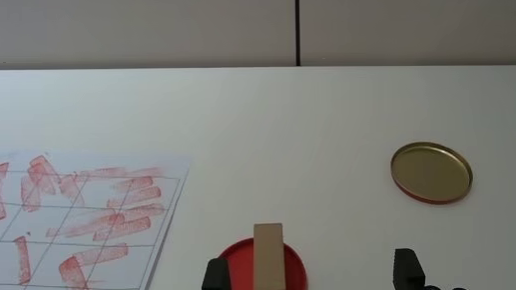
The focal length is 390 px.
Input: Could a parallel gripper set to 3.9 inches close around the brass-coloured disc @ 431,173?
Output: yep
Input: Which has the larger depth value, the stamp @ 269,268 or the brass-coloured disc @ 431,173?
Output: brass-coloured disc
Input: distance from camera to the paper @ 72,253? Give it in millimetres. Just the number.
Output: 275
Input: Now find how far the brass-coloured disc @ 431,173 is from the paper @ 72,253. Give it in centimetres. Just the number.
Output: 28.1
